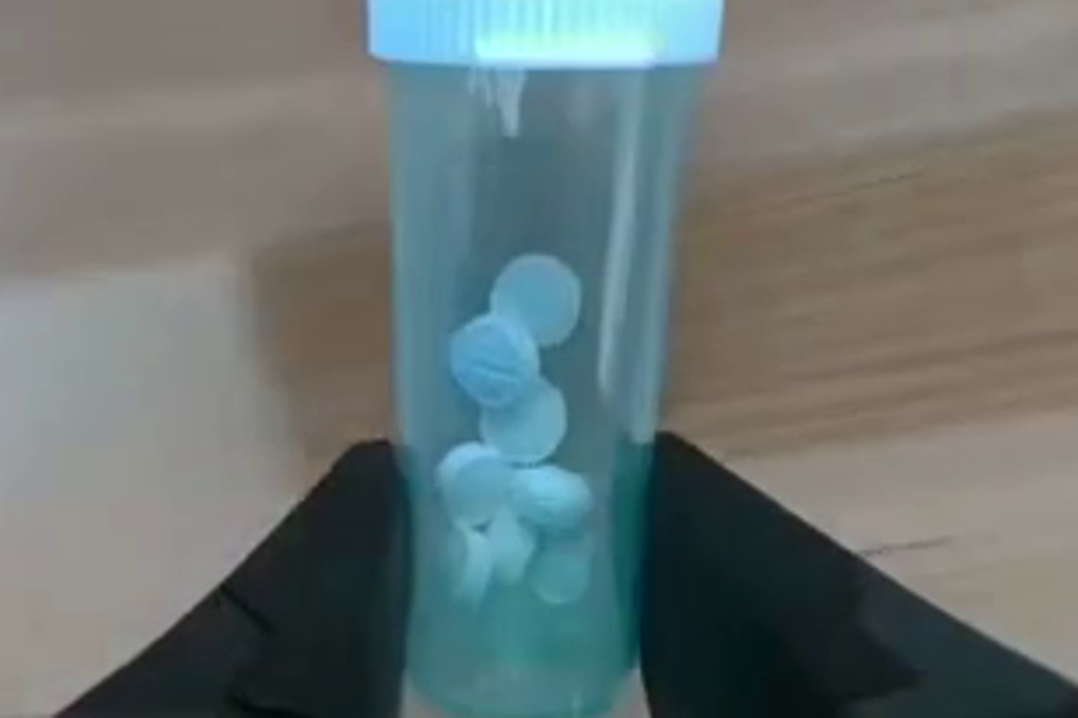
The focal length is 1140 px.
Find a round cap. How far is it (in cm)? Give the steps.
Pixel: (540, 12)
Endpoints: (369, 12), (719, 12)
Apparent size = 719 - 369 = 350 px
Real size: about 2.7 cm
Depth = focal length * real size / apparent size = 1140 * 2.7 / 350 = 8.8 cm
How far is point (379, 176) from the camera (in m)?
0.117
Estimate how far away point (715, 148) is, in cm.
11.5
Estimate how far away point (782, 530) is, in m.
0.084
